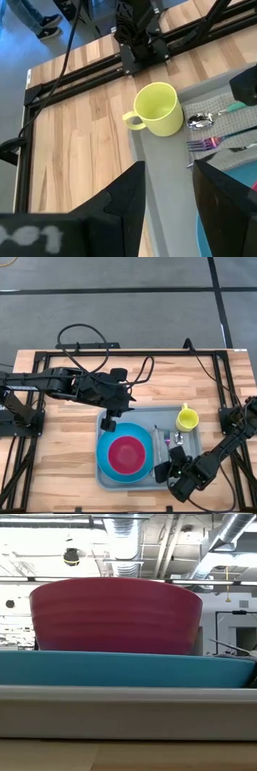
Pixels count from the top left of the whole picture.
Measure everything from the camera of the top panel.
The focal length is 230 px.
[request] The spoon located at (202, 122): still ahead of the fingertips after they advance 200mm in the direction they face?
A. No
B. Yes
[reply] B.
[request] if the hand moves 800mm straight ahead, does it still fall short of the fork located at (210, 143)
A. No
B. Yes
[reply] A.
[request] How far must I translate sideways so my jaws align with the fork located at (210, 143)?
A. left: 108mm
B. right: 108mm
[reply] B.
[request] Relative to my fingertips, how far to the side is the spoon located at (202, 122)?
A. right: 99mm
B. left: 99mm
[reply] A.
